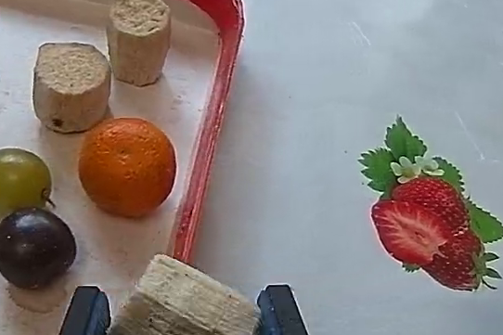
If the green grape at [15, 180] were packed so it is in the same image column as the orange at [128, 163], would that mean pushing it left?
no

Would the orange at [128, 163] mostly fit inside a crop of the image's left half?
yes

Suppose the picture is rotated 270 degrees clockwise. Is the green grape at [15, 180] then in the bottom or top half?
bottom

